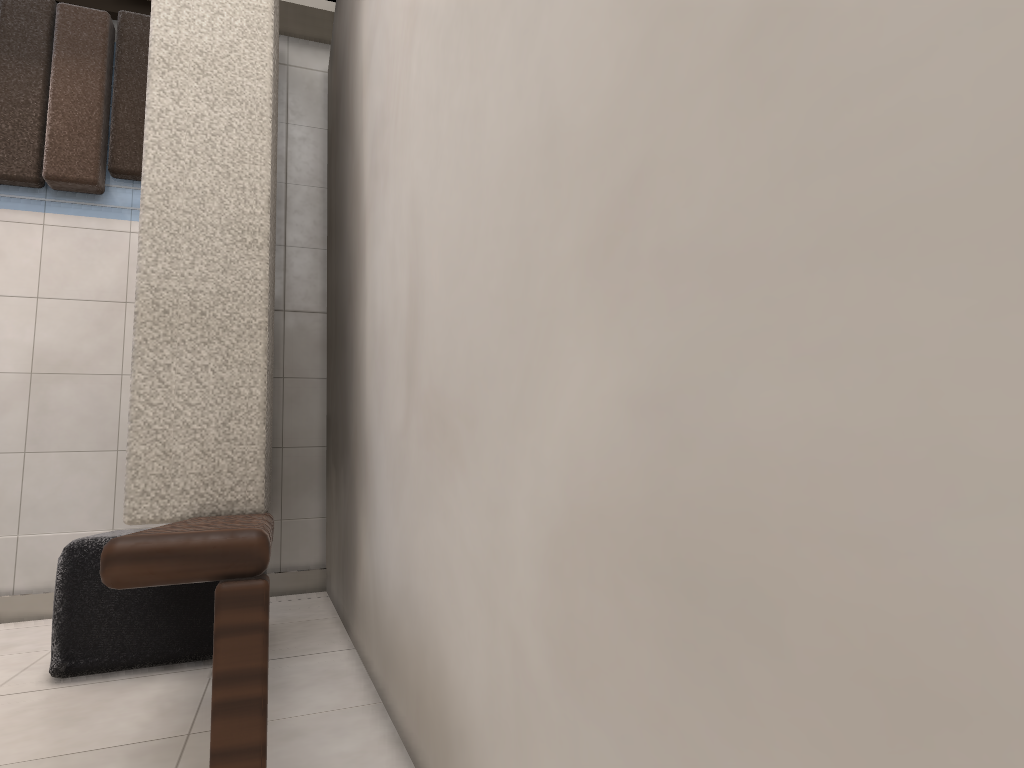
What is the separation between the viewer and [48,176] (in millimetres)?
2391

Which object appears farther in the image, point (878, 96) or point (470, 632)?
point (470, 632)

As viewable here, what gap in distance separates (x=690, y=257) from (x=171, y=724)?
1264mm

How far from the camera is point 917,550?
0.197 m

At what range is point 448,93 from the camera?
0.770m

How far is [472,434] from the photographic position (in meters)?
0.653

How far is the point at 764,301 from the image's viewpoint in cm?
26.1

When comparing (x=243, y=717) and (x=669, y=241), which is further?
(x=243, y=717)

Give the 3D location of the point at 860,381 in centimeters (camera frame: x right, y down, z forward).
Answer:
(12.3, -0.1, 21.7)

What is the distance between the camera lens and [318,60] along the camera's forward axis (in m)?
2.962

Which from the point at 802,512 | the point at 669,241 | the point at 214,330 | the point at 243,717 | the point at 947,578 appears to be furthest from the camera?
the point at 214,330

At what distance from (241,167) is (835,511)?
5.245 feet

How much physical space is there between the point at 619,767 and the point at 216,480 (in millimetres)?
1233

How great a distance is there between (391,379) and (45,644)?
1.535 m

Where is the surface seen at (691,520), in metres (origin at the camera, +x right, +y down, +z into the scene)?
(0.089, 0.068, 0.305)

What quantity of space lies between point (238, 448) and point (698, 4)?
4.399 feet

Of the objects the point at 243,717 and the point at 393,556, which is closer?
the point at 243,717

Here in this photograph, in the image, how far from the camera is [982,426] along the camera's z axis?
17.9cm

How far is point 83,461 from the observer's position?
2.356 metres

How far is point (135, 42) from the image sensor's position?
2.624 metres

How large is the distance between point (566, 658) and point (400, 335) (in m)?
0.718

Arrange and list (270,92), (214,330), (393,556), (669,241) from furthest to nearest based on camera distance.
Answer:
(270,92)
(214,330)
(393,556)
(669,241)

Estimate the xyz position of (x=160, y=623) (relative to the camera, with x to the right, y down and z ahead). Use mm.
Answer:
(-852, 581, 1494)
